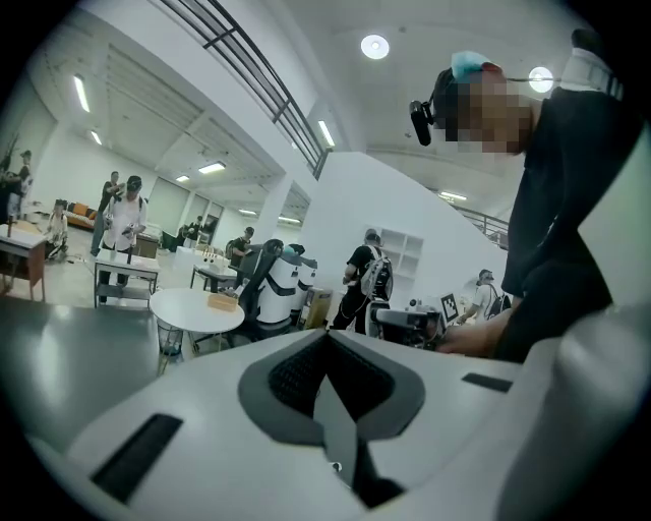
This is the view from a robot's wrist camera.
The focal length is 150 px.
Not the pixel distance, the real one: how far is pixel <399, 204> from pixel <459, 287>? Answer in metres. ~1.83 metres
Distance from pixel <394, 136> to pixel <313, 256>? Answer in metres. ~5.38 metres
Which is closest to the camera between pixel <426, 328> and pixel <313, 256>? Pixel <426, 328>
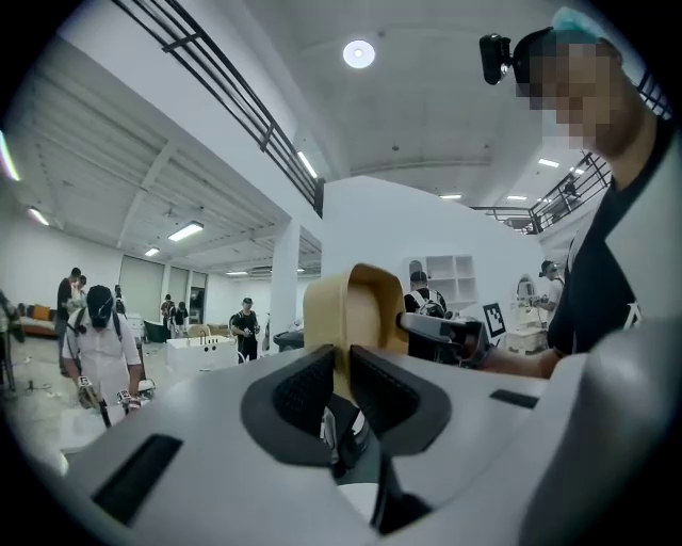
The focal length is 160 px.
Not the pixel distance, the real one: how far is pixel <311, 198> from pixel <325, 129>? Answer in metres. ~2.29 metres
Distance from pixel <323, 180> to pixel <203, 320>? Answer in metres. ~6.80 metres
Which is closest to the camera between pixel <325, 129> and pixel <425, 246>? Pixel <425, 246>
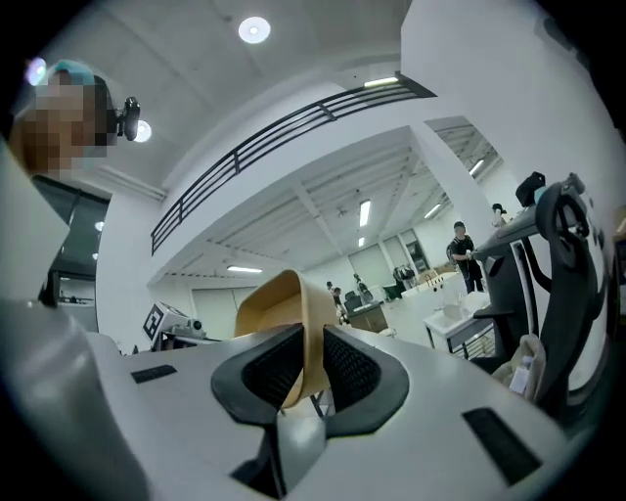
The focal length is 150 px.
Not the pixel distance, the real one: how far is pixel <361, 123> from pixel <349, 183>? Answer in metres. ~1.12 metres
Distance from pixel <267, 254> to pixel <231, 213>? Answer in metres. ~2.57 metres
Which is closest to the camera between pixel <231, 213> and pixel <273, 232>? Pixel <231, 213>
